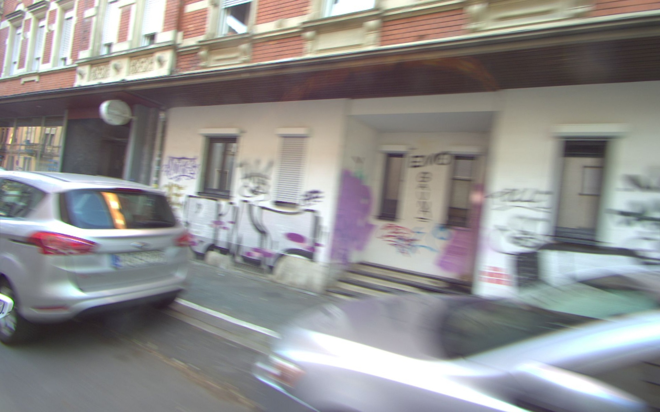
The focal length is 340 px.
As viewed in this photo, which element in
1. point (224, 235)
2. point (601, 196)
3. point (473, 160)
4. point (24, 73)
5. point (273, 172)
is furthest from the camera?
point (24, 73)

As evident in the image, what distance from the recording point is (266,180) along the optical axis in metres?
6.80

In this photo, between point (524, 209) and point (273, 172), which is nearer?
point (524, 209)

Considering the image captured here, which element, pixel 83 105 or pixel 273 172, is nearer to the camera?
pixel 273 172

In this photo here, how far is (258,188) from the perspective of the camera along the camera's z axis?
6798mm

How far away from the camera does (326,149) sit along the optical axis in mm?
6210

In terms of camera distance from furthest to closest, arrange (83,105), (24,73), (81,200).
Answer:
(24,73) → (83,105) → (81,200)

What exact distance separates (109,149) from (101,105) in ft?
34.2

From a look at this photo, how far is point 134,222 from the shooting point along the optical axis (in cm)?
345

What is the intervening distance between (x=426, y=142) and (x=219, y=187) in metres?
4.49

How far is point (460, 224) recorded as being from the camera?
624cm

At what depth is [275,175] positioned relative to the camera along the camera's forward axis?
6.69m

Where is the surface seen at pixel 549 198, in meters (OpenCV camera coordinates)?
(2.90, -0.21, 4.51)

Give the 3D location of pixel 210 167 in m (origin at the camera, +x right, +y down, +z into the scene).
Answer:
(-2.79, -1.07, 7.83)

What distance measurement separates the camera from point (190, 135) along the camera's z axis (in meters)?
7.97

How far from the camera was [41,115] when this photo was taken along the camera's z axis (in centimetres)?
1137

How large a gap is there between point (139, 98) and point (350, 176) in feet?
17.2

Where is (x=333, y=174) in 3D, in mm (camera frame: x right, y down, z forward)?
(44, -711, 6087)

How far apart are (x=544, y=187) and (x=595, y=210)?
2.12 ft

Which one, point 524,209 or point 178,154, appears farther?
point 178,154

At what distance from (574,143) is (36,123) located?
52.7ft

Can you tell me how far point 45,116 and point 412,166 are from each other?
12411 mm

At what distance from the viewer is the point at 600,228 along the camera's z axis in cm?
434
